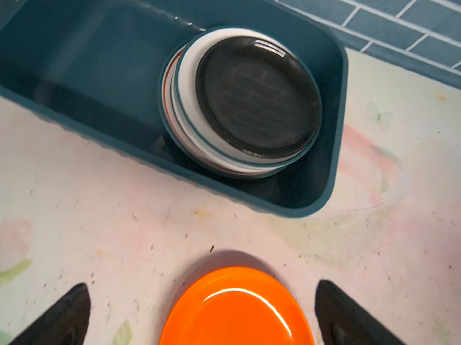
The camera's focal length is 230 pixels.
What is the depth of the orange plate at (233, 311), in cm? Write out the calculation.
Physical size ≈ 12.4 cm
Edges: (174, 305), (298, 305)
Size in the image = 298 - 174 = 124 px
Depth = focal length · physical size / size in the image = 230 · 12.4 / 124 = 23.0 cm
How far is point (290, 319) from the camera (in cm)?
23.2
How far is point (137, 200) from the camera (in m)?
0.26
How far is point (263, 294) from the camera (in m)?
0.23
